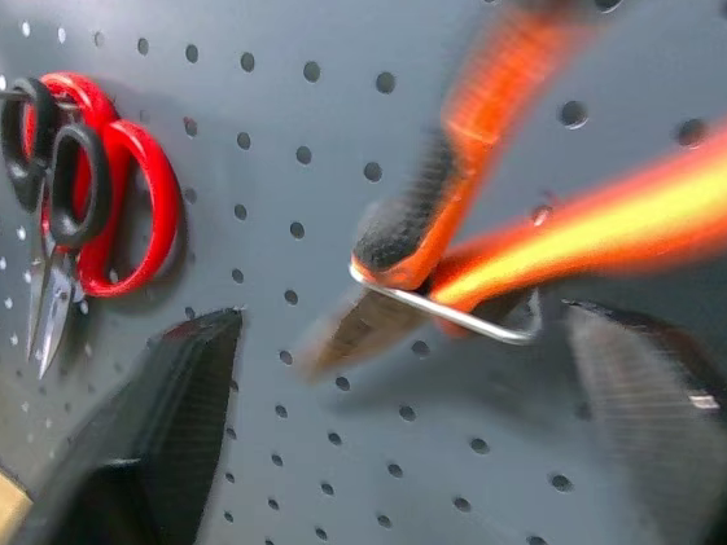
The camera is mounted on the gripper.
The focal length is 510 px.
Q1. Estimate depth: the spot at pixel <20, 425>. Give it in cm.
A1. 31.5 centimeters, roughly.

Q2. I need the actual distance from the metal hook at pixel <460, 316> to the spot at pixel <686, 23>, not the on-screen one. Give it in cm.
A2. About 7.6 centimeters.

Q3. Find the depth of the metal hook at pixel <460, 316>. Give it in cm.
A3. Somewhere near 12.0 centimeters.

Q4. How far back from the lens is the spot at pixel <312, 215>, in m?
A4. 0.159 meters, roughly.

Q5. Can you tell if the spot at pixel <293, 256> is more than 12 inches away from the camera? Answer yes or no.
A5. No.

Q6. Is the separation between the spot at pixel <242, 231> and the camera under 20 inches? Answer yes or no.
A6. Yes.

